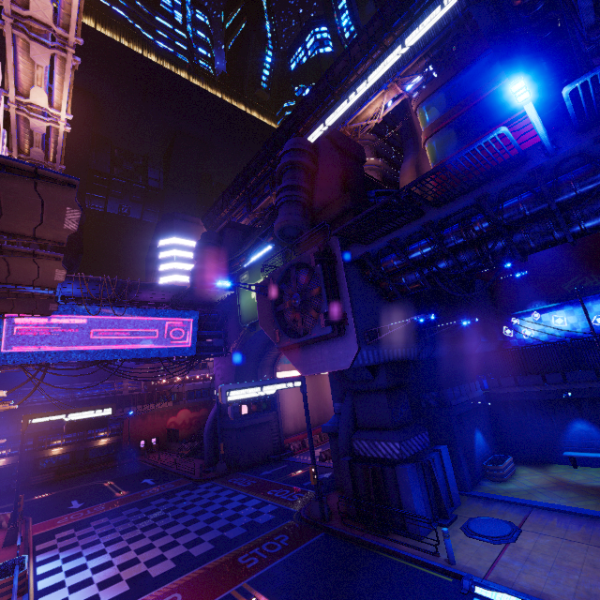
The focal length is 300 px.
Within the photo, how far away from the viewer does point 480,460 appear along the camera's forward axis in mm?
17797

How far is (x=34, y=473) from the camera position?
117 ft

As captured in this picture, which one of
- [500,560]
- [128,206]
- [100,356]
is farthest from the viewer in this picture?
[128,206]

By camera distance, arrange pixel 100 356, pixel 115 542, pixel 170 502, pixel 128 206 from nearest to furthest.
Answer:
pixel 115 542
pixel 170 502
pixel 100 356
pixel 128 206

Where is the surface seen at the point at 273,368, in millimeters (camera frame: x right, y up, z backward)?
(-2984, -7695, -33500)

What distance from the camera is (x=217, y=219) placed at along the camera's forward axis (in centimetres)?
6700

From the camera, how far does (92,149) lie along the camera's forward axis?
233 feet

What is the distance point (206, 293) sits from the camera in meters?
27.3

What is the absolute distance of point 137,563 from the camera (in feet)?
45.9

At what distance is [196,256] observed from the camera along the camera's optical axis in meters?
34.9

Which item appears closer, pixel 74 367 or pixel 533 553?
pixel 533 553

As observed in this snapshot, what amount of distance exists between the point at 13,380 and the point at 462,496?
6658 cm

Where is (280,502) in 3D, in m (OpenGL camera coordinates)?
(-1.21, -12.75, -18.94)

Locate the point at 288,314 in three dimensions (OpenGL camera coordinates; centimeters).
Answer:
(-62, -77, -1584)

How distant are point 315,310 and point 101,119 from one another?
83851mm

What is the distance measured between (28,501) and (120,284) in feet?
76.1

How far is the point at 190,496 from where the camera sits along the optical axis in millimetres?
22438

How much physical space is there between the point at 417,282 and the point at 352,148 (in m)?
18.3

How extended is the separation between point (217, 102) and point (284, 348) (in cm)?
8683

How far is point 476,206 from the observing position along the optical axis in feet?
35.1

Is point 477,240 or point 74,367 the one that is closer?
point 477,240

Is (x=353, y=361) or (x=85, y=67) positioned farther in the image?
(x=85, y=67)

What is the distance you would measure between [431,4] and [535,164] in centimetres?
3675
